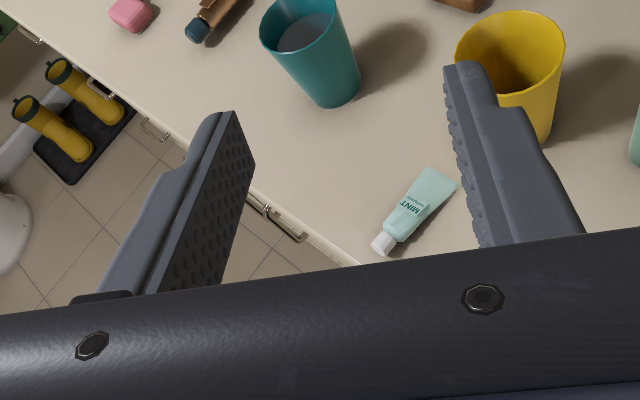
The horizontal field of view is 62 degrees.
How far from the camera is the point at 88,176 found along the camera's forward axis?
197.9cm

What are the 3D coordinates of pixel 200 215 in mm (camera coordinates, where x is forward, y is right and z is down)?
(119, -27, 3)

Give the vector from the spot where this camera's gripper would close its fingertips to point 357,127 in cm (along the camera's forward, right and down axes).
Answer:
(34.4, 2.9, -4.4)

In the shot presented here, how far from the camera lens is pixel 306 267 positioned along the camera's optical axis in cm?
148.3

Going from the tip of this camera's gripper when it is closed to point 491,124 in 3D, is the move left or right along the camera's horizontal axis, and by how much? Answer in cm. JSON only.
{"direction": "right", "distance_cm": 2.9}

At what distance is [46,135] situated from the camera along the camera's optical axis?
2.010 meters

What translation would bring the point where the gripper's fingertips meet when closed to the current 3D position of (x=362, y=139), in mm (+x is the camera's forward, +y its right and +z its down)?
(336, 33, -32)

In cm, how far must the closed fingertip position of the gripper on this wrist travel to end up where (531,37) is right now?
28.7

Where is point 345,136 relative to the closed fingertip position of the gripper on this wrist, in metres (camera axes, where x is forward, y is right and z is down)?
(0.345, 0.017, -0.036)

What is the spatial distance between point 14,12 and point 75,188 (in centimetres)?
124.7

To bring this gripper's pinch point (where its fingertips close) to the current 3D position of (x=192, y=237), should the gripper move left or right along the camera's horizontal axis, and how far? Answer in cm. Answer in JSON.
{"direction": "left", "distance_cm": 3.4}

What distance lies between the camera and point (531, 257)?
2.51 inches

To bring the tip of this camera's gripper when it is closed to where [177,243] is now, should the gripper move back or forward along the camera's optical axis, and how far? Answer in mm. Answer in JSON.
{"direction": "back", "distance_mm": 46}

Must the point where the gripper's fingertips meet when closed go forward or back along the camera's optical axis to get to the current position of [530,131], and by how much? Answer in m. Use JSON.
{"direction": "back", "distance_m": 0.047}

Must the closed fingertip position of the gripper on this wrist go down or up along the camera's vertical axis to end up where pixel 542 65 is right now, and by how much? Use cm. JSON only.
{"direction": "up", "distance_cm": 7.6}

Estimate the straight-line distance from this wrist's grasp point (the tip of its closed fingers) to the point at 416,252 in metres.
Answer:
0.288

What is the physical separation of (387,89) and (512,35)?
0.454 ft

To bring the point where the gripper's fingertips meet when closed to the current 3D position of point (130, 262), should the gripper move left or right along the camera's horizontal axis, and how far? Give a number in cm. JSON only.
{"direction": "left", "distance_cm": 4.4}

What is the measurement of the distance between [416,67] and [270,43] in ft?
0.453

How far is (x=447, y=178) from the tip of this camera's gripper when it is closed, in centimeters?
30.3
